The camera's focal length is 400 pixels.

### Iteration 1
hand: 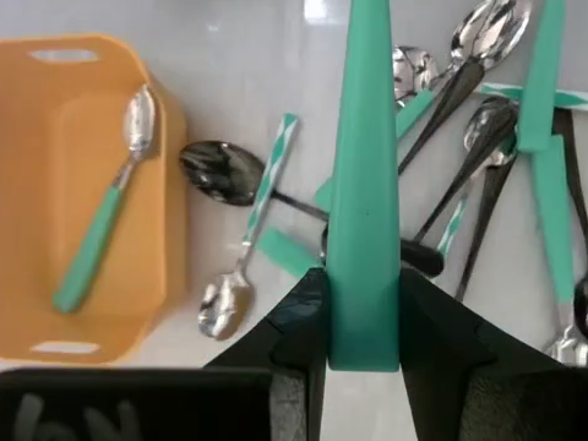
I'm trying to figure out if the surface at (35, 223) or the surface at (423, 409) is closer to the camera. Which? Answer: surface at (423, 409)

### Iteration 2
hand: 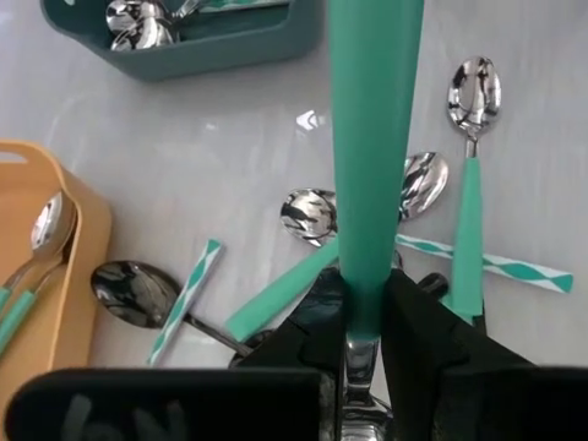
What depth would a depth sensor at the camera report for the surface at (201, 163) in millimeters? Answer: 330
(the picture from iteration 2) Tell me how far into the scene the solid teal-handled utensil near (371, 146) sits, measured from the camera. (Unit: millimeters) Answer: 74
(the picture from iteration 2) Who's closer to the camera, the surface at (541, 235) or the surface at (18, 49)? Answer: surface at (541, 235)
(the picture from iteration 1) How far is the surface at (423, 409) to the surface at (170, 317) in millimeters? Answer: 277
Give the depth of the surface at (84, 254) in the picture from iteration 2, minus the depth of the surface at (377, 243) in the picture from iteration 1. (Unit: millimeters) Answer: 183
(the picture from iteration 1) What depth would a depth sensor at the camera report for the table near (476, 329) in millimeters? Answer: 68
